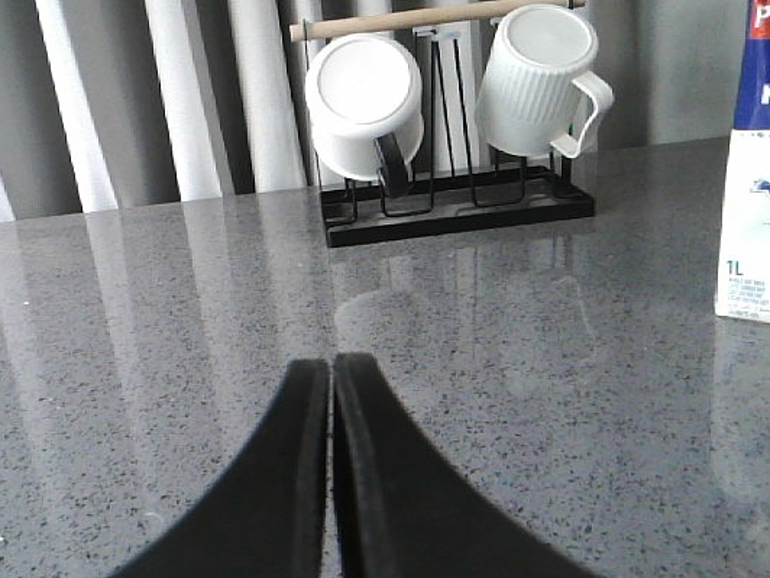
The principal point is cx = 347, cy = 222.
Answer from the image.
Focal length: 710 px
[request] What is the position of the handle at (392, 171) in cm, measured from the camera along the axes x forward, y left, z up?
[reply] (53.7, -3.5, 3.9)
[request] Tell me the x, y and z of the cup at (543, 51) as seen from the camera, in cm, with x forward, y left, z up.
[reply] (53.9, -14.9, 13.0)
